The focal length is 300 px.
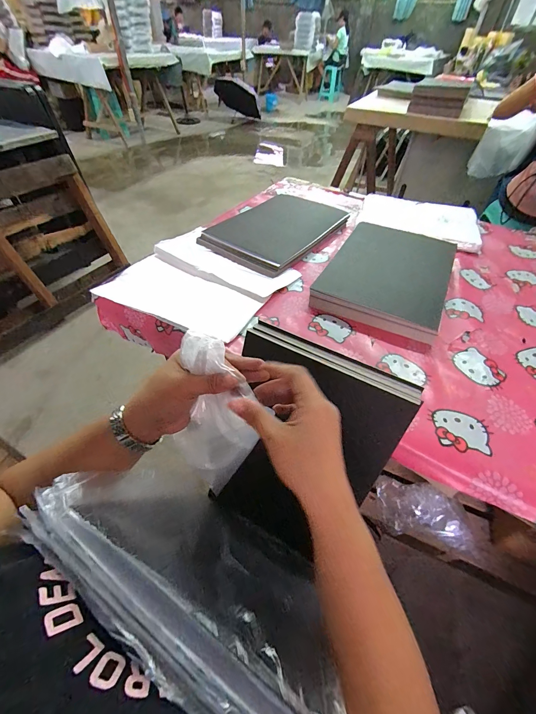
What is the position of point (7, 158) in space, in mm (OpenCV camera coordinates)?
(-1180, -901, 1336)

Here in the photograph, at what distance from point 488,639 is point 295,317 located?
3.325 ft

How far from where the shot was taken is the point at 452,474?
0.404 metres

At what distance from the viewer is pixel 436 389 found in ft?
1.615

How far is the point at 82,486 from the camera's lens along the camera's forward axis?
0.290 m

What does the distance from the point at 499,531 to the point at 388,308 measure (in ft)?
2.541

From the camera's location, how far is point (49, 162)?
1.367m

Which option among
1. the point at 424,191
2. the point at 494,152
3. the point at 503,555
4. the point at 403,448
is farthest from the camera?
the point at 424,191

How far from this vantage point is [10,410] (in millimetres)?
1301

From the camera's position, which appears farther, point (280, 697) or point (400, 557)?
point (400, 557)

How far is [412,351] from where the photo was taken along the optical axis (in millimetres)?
548

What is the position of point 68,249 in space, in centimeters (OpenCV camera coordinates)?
(-115.2, -62.2, 170.4)

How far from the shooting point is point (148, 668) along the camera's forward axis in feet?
0.668

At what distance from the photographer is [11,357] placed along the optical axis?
1387mm

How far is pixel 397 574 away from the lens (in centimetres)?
92.5

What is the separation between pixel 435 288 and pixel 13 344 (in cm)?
176.6

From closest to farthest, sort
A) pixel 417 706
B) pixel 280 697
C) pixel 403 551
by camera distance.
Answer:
pixel 280 697, pixel 417 706, pixel 403 551

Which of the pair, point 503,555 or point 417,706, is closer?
point 417,706

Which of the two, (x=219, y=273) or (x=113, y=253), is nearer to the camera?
(x=219, y=273)

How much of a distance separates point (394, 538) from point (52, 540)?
1.006m

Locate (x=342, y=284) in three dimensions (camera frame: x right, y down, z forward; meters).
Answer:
(0.157, -0.152, 0.618)

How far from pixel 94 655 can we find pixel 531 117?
194.7 centimetres

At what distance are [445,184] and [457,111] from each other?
31.0 cm
